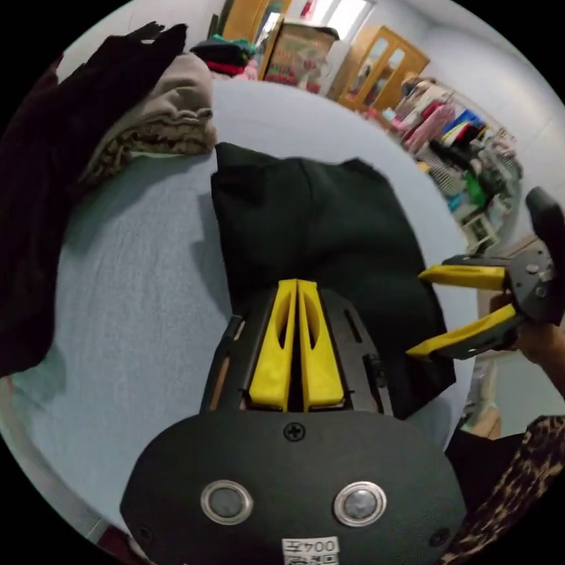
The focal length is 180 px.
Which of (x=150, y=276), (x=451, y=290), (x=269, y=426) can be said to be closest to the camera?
(x=269, y=426)

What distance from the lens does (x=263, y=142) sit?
0.295 metres

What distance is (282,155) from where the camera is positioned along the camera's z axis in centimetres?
28.9

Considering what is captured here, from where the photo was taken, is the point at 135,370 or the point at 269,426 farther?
the point at 135,370

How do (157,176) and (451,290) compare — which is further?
(451,290)

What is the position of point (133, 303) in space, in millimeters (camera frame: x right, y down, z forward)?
(-146, 19, 146)

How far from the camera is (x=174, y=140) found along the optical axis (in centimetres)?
19.3

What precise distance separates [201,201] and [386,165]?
49.6 centimetres

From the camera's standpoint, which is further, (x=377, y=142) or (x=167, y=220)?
(x=377, y=142)

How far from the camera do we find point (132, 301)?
14.6 cm

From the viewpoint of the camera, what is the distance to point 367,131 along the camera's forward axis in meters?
0.502

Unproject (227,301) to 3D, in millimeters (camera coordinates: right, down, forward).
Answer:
(-52, 18, 171)

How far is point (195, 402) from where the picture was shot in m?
0.129

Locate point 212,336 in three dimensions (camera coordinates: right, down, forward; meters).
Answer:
(-0.063, 0.048, 0.155)

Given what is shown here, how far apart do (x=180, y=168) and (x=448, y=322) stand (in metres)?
0.516

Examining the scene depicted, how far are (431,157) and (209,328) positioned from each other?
1.854m

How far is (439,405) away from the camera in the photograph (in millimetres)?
179

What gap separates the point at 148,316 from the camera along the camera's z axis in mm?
146

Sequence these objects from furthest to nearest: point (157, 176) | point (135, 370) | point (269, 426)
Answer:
point (157, 176)
point (135, 370)
point (269, 426)

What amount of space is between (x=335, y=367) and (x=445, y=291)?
13.98 inches

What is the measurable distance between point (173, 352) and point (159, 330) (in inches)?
0.96

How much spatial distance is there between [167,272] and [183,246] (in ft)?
0.111

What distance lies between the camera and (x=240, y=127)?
30.6 centimetres
